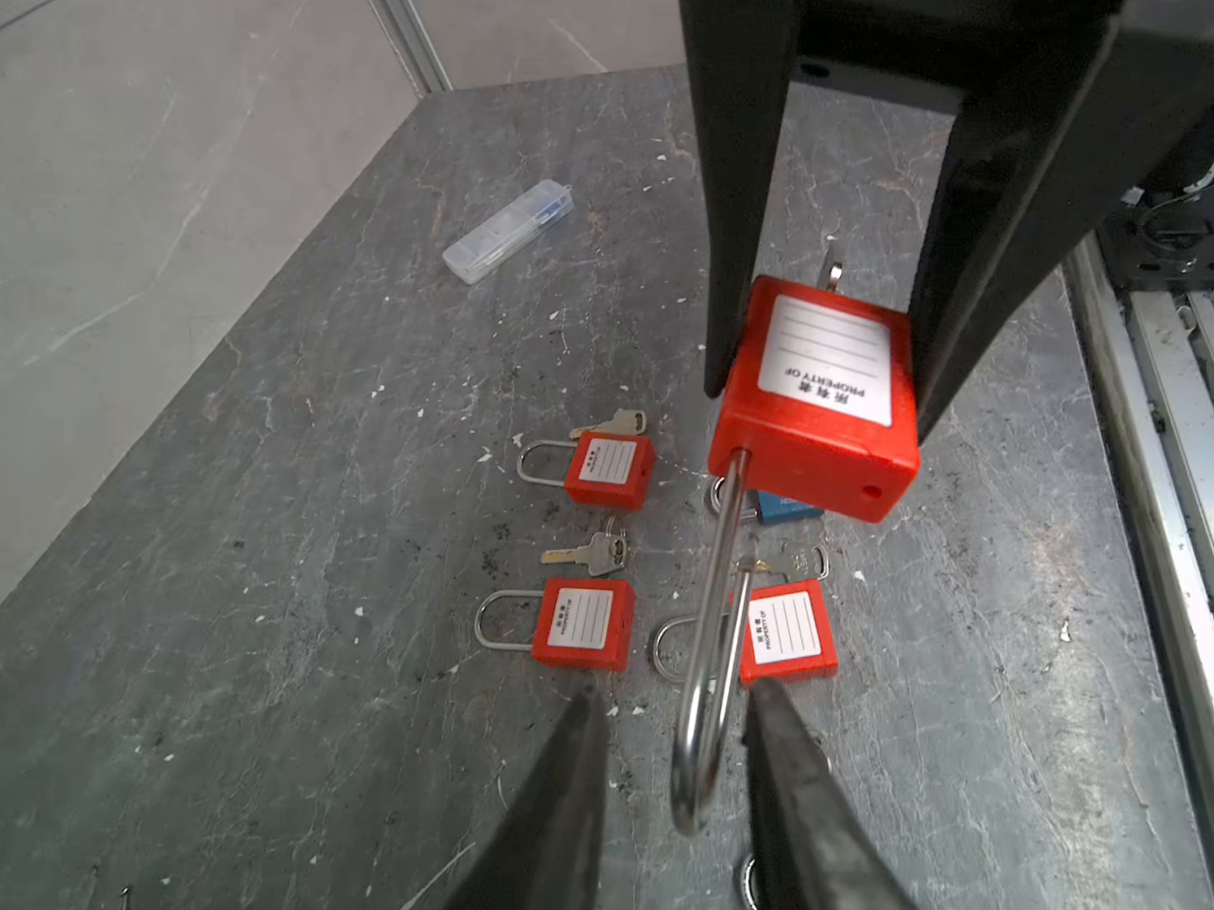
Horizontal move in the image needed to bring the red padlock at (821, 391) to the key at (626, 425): left.
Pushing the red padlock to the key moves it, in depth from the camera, farther
